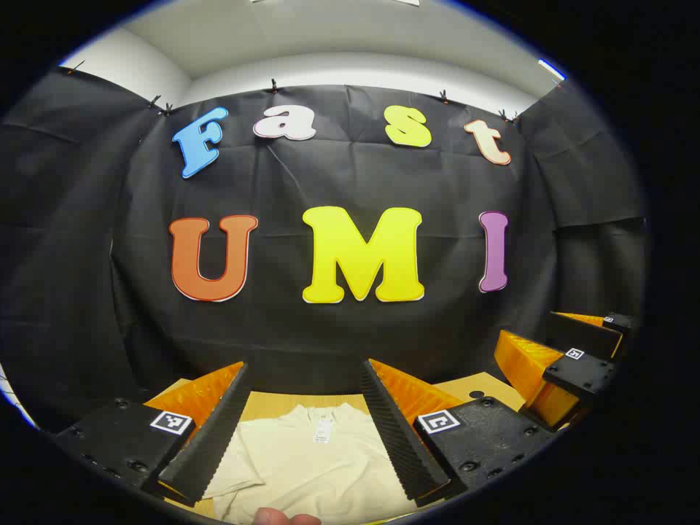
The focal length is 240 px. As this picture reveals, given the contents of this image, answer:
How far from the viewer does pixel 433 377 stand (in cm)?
63.4

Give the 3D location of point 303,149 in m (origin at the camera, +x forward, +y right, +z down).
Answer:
(0.648, -0.132, -0.406)

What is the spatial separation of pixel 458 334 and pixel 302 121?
3.129ft

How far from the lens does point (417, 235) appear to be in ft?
2.137

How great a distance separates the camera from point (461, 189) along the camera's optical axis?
2.297 ft

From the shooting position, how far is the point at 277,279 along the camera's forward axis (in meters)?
0.596

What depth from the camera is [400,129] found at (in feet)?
2.311

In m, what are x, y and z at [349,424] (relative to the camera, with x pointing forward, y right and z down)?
(0.430, 0.019, 0.433)

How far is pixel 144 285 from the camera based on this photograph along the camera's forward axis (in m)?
0.517

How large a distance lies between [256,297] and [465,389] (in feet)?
2.316

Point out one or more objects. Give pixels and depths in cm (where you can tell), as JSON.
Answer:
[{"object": "cream-coloured garment", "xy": [313, 460]}, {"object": "wooden table", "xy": [284, 404], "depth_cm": 50.5}]

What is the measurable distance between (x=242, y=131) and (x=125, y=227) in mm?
564

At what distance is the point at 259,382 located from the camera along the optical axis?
0.563 metres

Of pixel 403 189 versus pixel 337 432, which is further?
pixel 403 189

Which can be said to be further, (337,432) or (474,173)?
(474,173)

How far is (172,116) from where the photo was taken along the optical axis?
58.6 cm

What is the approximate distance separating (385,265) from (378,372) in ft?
1.671

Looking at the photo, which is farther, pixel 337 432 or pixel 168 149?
pixel 168 149
